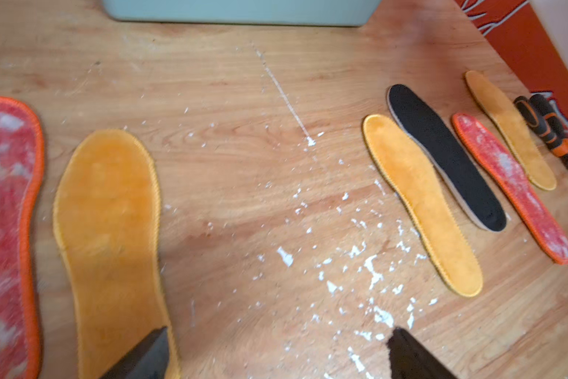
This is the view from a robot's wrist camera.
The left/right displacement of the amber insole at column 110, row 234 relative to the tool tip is fourteen centimetres to the left.
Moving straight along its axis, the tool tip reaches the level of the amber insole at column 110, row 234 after eleven centimetres.
